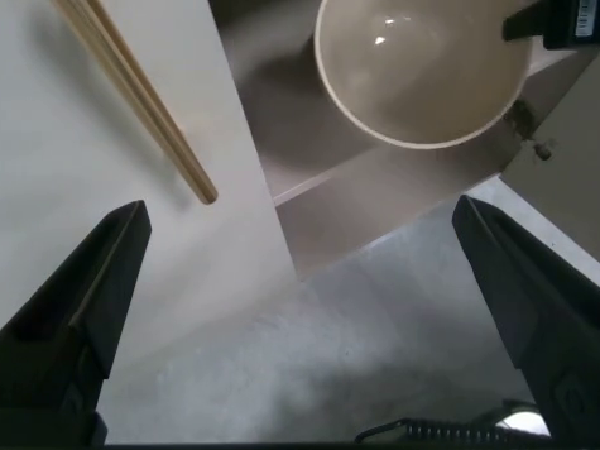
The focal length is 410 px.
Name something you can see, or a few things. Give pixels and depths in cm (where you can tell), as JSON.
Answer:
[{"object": "thin wooden strip", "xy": [144, 92], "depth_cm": 15.5}, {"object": "bowl", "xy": [418, 62]}]

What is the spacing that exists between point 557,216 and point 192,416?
0.695 m

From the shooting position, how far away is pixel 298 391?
0.733 metres

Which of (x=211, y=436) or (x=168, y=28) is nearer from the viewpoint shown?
(x=168, y=28)

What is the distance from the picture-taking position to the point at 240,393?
0.729m

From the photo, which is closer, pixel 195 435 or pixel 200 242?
pixel 200 242

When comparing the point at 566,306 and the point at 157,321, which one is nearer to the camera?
the point at 566,306

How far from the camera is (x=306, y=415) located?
725 mm

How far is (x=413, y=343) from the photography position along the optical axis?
76.0cm

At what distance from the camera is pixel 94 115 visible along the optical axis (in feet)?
0.599

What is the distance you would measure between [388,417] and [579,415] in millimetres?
726

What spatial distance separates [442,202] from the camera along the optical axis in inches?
29.77

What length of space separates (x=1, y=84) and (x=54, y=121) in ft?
0.094

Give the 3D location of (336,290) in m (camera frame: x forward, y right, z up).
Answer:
(0.776, 0.067, -0.122)

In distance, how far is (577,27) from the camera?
0.213 metres

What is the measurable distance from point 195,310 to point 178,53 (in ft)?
1.324

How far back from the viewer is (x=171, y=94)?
0.645 ft

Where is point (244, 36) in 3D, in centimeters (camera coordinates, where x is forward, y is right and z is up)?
(44.5, -6.1, 20.4)
